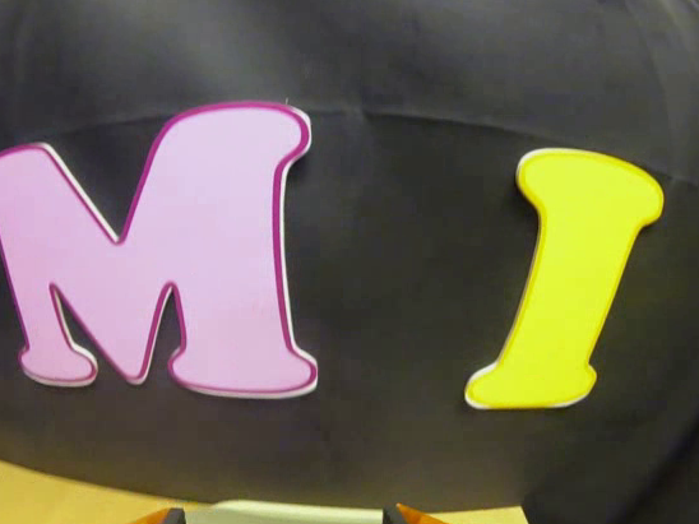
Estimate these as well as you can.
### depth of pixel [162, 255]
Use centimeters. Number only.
33.3

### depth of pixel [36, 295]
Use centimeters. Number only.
33.6

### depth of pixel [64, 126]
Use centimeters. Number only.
29.3

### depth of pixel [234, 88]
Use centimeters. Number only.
29.9

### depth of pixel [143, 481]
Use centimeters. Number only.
48.3

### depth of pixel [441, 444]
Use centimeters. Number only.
43.5

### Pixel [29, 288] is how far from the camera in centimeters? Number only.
33.3

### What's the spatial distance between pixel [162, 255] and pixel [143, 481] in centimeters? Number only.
43.4

